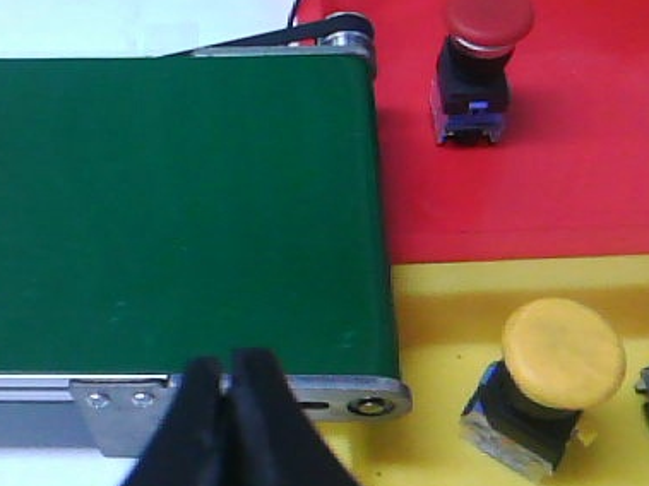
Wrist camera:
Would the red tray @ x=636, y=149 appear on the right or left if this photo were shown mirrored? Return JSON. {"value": "left"}
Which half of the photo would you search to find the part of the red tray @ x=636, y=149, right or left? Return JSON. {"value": "right"}
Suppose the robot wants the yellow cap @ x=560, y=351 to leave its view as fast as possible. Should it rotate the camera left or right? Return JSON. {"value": "left"}
